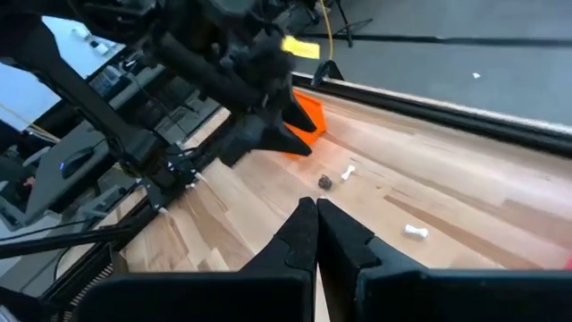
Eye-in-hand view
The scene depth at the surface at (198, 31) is 26 cm.
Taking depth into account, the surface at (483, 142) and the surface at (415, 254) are 17 cm apart.
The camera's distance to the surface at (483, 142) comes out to 37 cm.
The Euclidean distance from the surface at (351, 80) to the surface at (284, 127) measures 194 cm.
